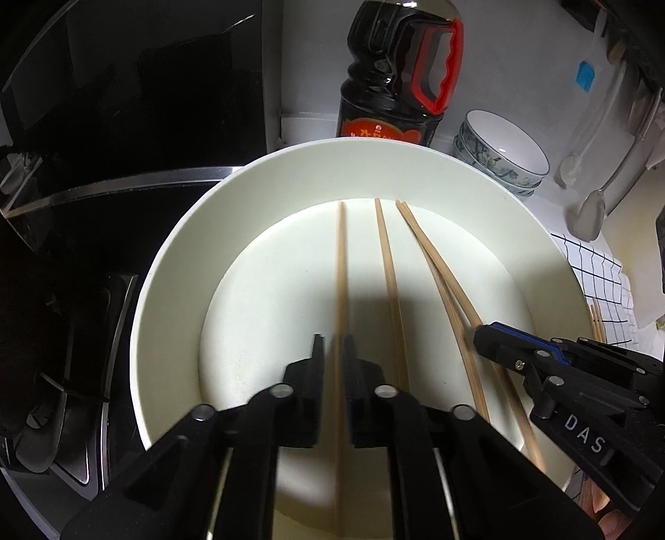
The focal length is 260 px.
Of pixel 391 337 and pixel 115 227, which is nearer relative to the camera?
pixel 391 337

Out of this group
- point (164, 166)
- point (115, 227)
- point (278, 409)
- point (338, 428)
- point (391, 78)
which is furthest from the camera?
point (164, 166)

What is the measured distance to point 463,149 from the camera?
0.742ft

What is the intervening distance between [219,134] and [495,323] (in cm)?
29.1

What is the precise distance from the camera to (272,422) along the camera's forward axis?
63 millimetres

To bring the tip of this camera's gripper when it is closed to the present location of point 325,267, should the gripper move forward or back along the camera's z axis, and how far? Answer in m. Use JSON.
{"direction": "forward", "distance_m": 0.049}

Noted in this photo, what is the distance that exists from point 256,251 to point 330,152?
92mm

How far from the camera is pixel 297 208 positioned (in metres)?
0.197

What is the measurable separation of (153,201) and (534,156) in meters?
0.453

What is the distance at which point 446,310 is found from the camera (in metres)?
0.172

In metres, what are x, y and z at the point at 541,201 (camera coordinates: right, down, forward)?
(0.373, -0.137, 0.327)

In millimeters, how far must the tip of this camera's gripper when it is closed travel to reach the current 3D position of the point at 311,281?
55

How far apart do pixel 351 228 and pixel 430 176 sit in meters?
0.084

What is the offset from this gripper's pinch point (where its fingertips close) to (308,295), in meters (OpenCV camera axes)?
(-0.016, -0.023, 0.038)

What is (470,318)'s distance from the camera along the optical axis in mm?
169

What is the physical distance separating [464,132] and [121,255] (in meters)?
0.386

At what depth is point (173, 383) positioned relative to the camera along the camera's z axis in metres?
0.106

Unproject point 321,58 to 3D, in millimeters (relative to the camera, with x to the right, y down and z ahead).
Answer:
(-13, -247, 209)

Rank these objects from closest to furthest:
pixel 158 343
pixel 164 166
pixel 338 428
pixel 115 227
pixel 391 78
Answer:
pixel 158 343 < pixel 338 428 < pixel 391 78 < pixel 115 227 < pixel 164 166

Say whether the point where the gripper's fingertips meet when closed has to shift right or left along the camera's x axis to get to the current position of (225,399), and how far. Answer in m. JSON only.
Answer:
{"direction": "left", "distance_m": 0.063}

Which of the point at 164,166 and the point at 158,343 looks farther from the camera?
the point at 164,166

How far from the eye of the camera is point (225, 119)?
200mm

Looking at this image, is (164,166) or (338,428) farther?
(164,166)

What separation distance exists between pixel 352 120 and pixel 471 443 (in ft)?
0.776

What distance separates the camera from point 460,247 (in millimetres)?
204

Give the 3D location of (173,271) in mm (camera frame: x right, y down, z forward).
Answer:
(-85, -3, 117)

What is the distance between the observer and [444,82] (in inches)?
5.83
